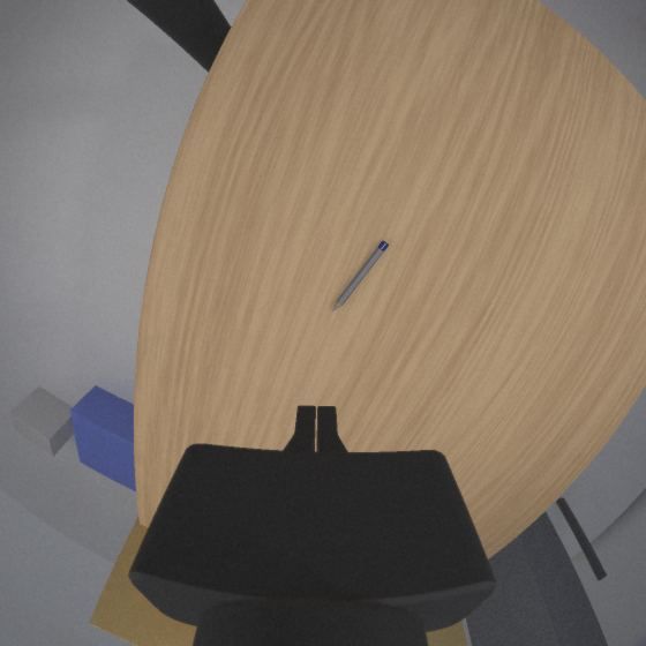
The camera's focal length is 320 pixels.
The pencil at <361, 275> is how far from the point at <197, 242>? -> 17.8 centimetres
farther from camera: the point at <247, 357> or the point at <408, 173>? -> The point at <247, 357>
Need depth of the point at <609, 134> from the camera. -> 23.8 centimetres
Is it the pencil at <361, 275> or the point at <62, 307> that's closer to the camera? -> The pencil at <361, 275>
